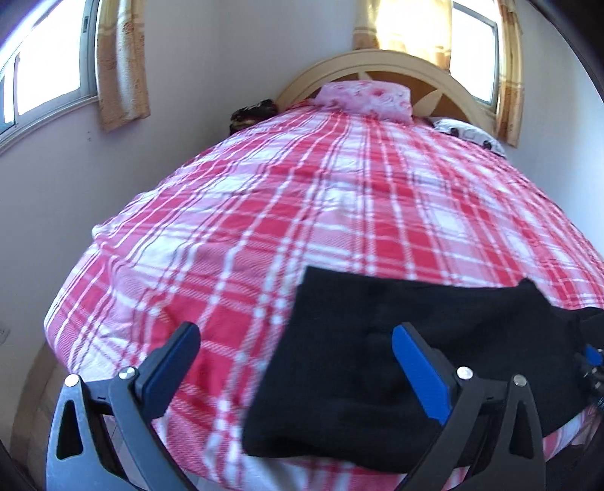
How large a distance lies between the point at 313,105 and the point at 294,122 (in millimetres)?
730

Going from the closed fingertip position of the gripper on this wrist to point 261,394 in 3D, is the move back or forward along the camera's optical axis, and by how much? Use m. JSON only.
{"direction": "back", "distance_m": 0.021}

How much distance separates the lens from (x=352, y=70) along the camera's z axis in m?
1.249

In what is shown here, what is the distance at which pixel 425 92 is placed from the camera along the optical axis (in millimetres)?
1197

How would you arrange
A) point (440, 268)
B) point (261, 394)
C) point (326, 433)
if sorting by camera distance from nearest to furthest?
point (326, 433), point (261, 394), point (440, 268)

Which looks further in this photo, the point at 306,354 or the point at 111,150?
the point at 111,150

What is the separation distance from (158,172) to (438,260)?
1424 millimetres

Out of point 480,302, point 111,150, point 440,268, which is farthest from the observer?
point 111,150

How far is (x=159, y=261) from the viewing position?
8.01 inches

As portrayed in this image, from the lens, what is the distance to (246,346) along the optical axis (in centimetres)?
15.1

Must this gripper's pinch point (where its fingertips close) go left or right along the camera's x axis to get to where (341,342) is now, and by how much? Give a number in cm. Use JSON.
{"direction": "right", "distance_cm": 2.8}

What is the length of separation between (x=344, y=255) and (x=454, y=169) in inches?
19.50

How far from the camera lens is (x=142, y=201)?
32.2 cm

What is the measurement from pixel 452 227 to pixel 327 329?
26.0cm

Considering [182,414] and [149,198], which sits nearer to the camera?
[182,414]

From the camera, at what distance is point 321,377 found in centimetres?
11.5

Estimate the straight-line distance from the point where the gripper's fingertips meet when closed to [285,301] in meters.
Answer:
0.049

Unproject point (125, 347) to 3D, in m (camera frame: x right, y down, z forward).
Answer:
(-0.135, 0.072, 0.137)

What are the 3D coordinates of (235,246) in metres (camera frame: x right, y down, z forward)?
(-0.058, -0.011, 0.221)

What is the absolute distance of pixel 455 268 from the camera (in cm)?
20.9

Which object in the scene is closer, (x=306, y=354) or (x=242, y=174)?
(x=306, y=354)

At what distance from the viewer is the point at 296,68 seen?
1.337m

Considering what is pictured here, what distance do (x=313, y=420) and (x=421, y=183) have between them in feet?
1.379

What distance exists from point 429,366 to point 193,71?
6.047ft

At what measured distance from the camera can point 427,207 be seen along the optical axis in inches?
12.11

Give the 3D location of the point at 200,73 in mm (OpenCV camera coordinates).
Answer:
(-685, -1341, 1168)

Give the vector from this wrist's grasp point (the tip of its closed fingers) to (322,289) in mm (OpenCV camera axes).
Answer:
(19, -13, 26)
